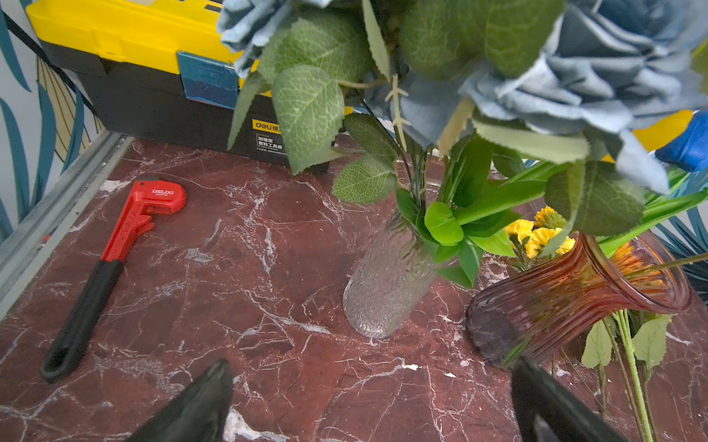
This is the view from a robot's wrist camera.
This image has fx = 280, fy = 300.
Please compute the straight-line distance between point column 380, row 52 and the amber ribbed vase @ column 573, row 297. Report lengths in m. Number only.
0.294
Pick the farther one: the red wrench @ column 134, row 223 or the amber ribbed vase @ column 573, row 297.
red wrench
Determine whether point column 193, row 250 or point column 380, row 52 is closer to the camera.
point column 380, row 52
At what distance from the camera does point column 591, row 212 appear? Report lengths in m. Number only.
0.118
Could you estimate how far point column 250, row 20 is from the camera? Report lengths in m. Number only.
0.128
